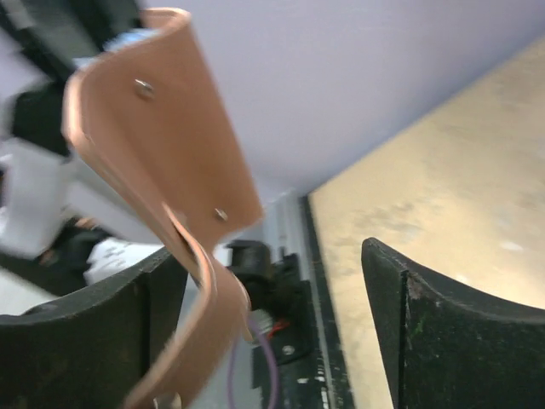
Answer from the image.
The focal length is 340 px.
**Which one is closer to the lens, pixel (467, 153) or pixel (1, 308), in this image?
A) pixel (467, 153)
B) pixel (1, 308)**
A)

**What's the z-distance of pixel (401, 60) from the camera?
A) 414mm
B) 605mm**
B)

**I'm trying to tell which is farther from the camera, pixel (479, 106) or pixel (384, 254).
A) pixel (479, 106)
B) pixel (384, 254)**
A)

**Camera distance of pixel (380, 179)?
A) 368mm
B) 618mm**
B)

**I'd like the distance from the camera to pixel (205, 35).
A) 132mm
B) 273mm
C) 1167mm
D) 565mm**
D)

